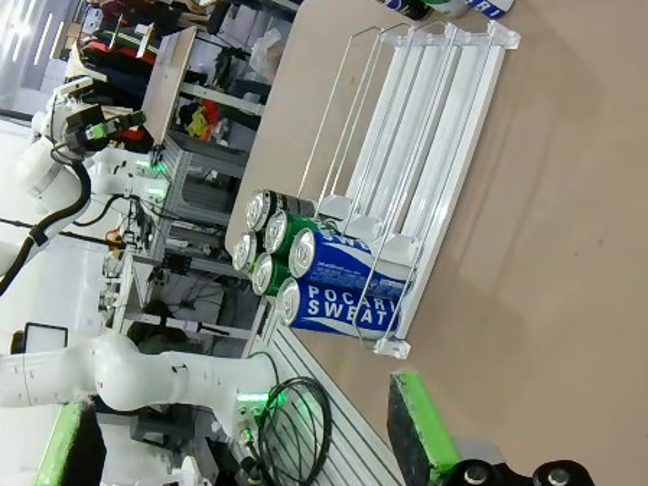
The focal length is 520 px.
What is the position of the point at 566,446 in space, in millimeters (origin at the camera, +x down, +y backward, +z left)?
(163, -375, -201)

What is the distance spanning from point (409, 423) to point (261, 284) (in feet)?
1.613

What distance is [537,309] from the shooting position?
438mm

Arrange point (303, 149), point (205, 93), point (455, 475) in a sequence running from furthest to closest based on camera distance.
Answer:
point (205, 93), point (303, 149), point (455, 475)

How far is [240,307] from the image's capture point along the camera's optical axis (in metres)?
3.354

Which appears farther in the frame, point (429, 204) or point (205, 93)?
point (205, 93)

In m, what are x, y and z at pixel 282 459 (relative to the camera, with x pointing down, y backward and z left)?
(0.453, -1.031, 0.082)

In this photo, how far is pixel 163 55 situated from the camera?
9.804 ft

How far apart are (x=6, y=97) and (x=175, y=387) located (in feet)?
16.960

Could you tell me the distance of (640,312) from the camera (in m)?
0.350

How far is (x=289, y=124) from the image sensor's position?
1.004 m

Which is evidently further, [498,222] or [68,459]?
[498,222]

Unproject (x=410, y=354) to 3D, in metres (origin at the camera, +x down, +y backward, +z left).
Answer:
(0.123, -0.572, -0.098)

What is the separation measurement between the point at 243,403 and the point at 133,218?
7.036ft

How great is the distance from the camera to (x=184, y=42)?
2.541 metres

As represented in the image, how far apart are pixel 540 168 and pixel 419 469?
41.7cm

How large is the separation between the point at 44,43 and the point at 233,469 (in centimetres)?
534.4

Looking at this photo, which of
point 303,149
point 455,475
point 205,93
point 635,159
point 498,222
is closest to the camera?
point 455,475

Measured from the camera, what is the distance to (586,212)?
412 millimetres

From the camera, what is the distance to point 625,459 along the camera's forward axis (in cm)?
32.7

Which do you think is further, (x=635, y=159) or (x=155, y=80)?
(x=155, y=80)

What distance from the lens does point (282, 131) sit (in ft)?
3.367

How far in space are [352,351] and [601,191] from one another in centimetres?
38.1
